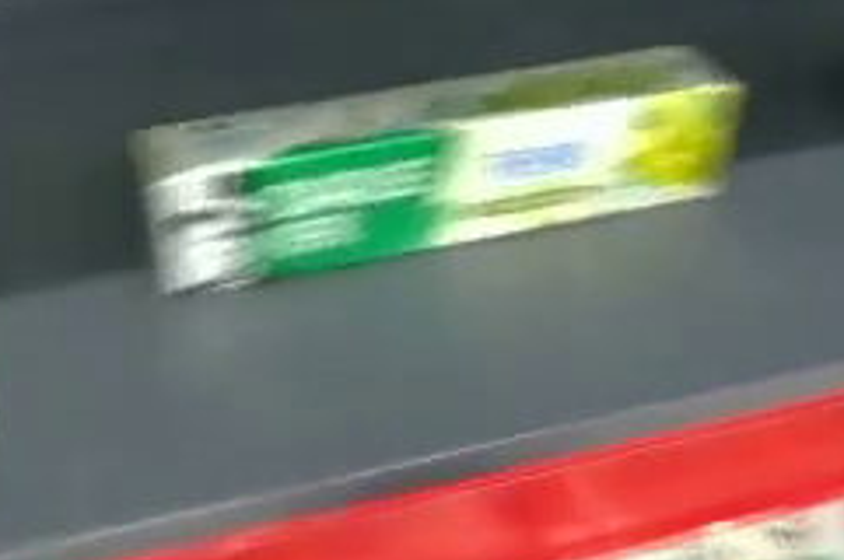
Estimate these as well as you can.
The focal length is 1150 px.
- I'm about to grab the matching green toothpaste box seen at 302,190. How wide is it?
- approx. 0.058 meters
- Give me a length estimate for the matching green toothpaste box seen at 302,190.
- approx. 0.231 meters
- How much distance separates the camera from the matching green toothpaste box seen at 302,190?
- approx. 0.407 meters
